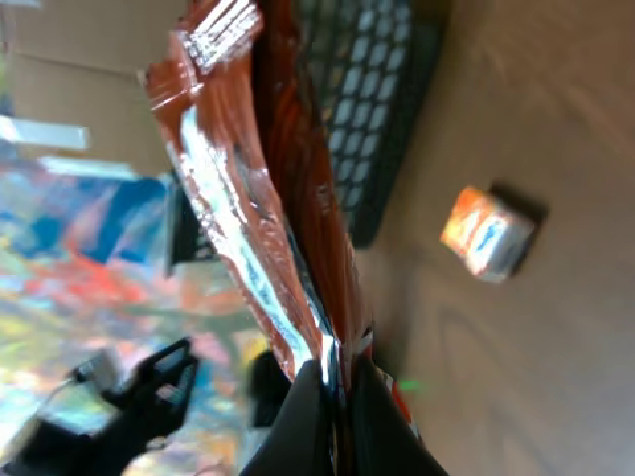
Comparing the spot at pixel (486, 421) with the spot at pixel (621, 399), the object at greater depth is the spot at pixel (486, 421).
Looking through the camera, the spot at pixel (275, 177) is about 8.2 centimeters away.
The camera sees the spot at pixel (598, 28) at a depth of 28.3 centimeters.
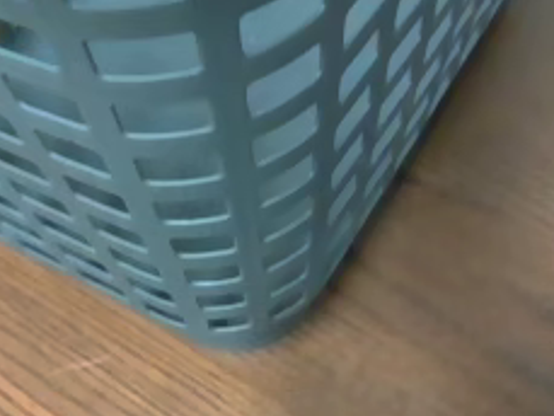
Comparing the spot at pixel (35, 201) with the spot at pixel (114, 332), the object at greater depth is the spot at pixel (114, 332).
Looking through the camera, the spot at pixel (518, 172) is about 41.6 centimeters away.
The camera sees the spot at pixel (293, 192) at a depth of 24.6 centimeters.
